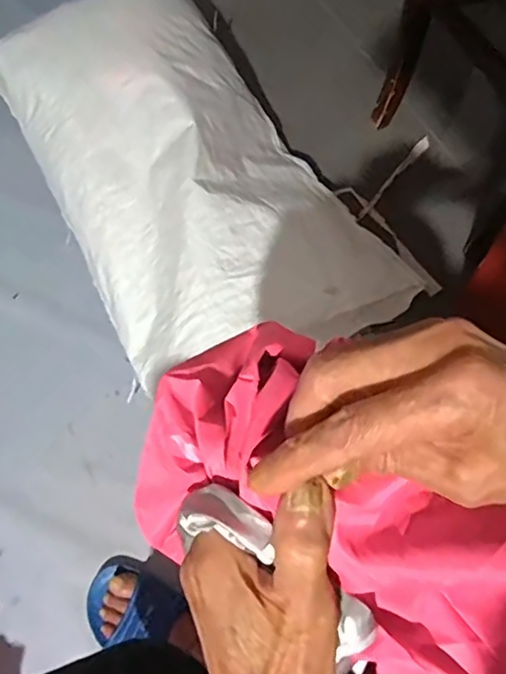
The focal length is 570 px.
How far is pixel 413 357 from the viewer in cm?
23.2

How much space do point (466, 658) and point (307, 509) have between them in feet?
0.542

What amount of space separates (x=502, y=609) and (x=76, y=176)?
79.2cm

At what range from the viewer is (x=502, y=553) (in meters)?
0.312

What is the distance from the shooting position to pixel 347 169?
4.133 ft

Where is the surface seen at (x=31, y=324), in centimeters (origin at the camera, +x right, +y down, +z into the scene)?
(-36.9, -2.1, 95.3)

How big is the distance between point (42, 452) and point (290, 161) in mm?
626

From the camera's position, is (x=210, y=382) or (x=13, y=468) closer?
(x=210, y=382)

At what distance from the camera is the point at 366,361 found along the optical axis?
239mm

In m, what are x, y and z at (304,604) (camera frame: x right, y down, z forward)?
(0.021, 0.111, 0.239)

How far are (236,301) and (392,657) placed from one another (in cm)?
52.5

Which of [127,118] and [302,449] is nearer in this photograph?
[302,449]

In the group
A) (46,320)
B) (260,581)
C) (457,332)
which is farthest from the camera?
(46,320)

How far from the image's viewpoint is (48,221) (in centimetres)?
101.2

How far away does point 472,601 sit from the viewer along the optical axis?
1.101 ft

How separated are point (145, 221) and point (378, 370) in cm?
66.7

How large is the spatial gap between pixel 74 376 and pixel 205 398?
652mm

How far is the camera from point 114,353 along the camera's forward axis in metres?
0.925

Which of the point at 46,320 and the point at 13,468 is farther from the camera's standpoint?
the point at 46,320

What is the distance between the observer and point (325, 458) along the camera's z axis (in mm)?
227

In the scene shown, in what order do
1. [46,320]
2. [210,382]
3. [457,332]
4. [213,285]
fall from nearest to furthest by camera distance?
[457,332] → [210,382] → [213,285] → [46,320]

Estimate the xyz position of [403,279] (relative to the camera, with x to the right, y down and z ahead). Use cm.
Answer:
(23.4, -8.9, 89.0)

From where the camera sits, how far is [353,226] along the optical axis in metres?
0.931
